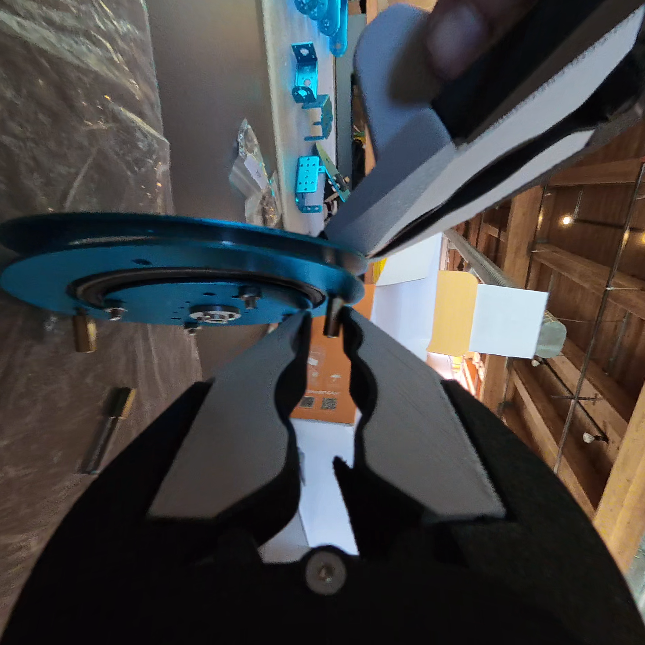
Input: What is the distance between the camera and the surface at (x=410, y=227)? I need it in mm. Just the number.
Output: 134
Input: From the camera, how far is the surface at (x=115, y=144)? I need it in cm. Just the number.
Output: 17.0
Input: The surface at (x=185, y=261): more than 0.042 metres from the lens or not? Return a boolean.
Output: true
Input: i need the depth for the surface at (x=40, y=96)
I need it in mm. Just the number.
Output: 137
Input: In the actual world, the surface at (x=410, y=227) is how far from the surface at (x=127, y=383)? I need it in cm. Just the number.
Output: 15.2
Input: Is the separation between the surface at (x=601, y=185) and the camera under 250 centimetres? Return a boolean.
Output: false
